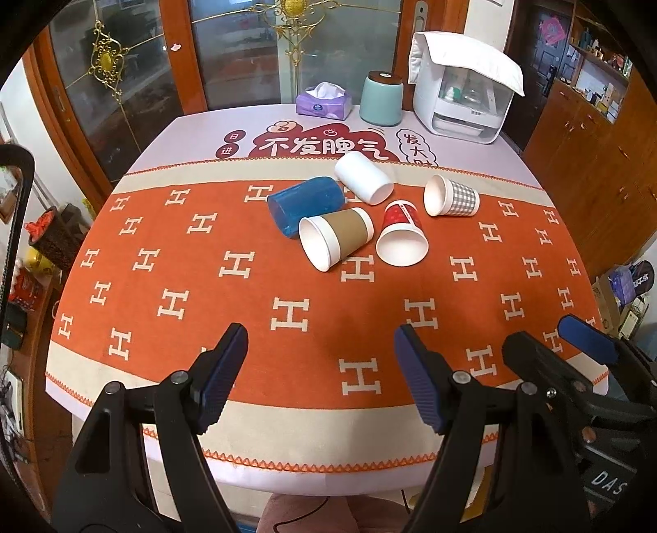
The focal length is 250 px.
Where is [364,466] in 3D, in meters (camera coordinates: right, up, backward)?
(0.048, -0.240, -0.215)

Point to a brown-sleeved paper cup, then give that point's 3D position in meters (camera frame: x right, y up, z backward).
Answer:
(335, 238), at (0.016, 0.026, -0.315)

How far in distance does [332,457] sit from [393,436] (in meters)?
0.075

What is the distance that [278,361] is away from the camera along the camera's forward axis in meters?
0.287

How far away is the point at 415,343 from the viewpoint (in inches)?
3.94

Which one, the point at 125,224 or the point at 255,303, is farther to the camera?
the point at 125,224

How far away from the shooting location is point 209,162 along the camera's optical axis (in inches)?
19.71

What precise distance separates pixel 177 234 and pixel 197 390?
391mm

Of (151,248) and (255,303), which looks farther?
(151,248)

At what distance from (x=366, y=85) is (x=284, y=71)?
285 mm

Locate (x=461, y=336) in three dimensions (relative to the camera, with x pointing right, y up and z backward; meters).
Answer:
(0.193, -0.109, -0.302)

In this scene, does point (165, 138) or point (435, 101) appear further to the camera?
point (165, 138)

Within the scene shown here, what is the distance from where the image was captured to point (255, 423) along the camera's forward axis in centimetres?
24.2

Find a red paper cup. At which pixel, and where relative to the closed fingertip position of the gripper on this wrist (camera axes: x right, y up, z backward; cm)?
[403, 233], offset (10.8, 6.8, -19.4)

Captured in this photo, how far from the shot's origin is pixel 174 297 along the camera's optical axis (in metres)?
0.326

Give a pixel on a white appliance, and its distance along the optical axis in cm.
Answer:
[462, 90], 47.9 cm

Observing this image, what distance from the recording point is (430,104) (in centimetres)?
52.9

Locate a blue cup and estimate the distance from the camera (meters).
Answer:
(306, 203), 0.357 meters

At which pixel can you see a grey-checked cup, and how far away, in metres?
[452,196], 0.368 metres

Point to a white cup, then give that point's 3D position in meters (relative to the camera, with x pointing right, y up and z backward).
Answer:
[364, 177], at (0.068, 0.134, -0.398)

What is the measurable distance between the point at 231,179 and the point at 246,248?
0.587 ft

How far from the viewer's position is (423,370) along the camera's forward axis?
84 mm

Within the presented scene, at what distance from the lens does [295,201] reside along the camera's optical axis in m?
0.351
